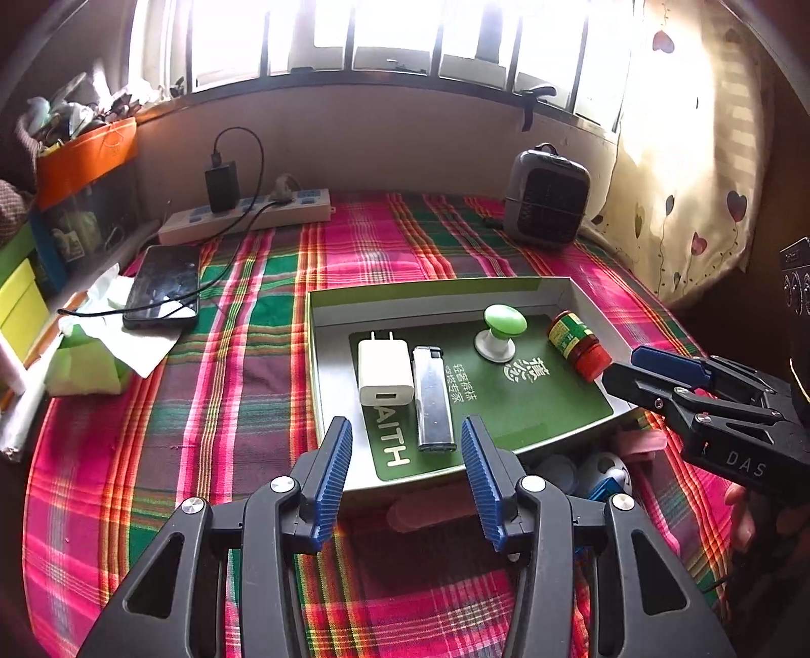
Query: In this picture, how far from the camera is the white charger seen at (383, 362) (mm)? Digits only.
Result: 194
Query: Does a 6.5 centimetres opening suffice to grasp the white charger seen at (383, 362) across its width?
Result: Yes.
